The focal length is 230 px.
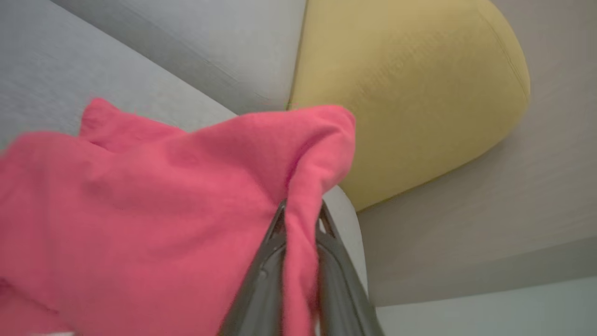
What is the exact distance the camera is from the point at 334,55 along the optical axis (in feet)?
1.510

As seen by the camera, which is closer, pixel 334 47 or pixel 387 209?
pixel 334 47

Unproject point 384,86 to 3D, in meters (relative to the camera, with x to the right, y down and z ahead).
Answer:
(0.130, -0.153, 0.347)

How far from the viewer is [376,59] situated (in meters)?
0.351

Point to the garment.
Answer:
[163, 201]

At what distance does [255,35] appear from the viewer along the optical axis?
0.500 m

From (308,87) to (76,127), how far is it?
1.311 feet

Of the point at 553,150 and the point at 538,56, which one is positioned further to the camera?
the point at 538,56

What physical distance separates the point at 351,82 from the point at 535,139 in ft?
1.103

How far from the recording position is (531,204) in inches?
14.19

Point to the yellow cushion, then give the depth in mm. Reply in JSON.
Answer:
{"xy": [401, 94], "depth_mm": 345}

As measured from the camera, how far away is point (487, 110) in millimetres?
352

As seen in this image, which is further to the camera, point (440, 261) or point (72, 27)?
point (440, 261)

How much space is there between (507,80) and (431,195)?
9.34 inches

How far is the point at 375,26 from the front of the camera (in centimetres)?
38.3

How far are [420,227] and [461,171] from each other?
140 millimetres

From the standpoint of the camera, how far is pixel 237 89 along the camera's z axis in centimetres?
41.6

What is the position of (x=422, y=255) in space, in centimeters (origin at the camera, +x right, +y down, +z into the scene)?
(25.7, 14.3, 47.6)

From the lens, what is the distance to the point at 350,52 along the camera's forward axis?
0.410 meters
